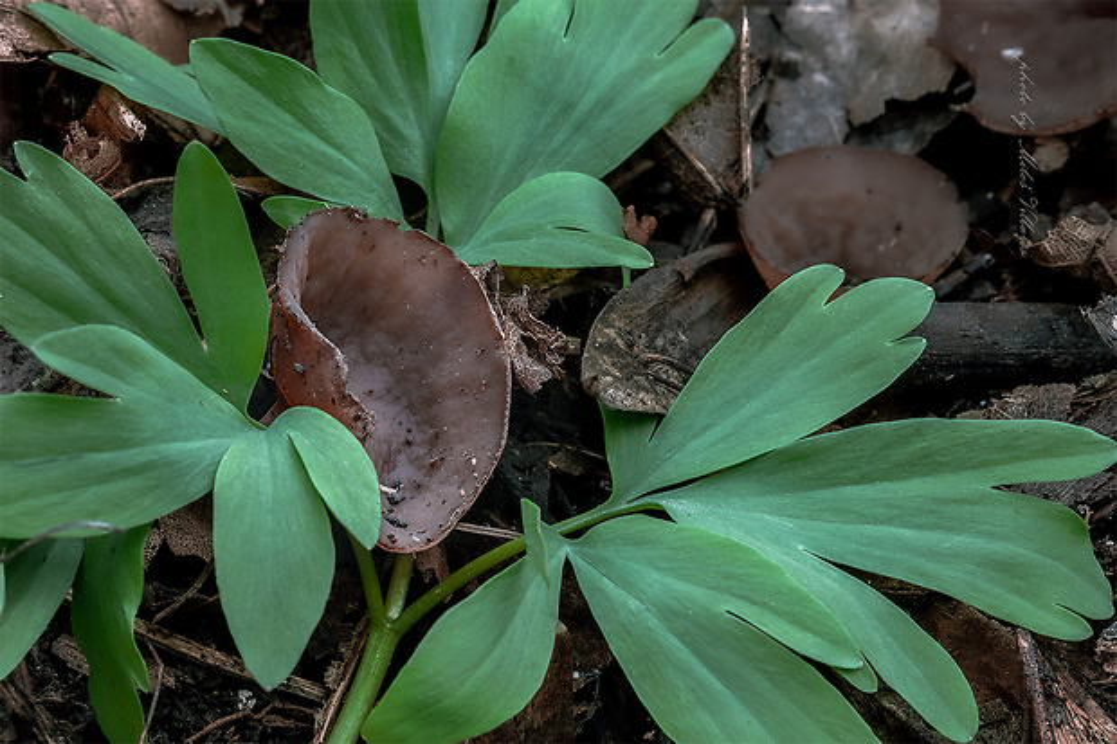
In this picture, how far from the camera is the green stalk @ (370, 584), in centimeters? Its depth is about 10.4 centimeters.
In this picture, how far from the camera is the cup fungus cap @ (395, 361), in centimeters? Its depth is about 10.8 centimeters.
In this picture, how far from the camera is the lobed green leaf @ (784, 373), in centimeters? Its depth is about 10.5 centimeters.
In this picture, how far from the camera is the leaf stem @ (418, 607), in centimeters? Its depth is about 10.5 centimeters.
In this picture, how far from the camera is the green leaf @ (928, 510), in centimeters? Its depth is about 10.1 centimeters.
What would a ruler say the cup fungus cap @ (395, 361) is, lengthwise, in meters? Estimated 0.025 meters.
